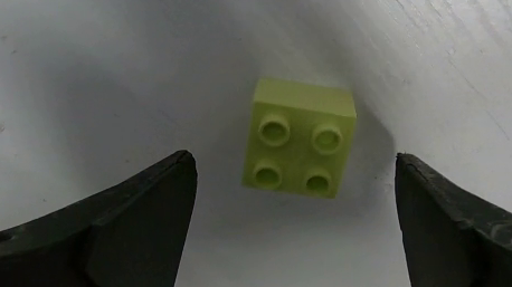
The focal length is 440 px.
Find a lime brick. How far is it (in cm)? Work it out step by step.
Location: (301, 121)
Edge pixels: (293, 193), (308, 85)
Size in pixels = √((308 − 293)² + (193 − 85)²) = 109 px
True size ≈ 3.5 cm
Depth = focal length × true size / size in pixels = 440 × 3.5 / 109 = 14.1 cm
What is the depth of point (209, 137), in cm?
15.6
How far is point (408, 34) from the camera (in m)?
0.140
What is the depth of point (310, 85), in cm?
14.6
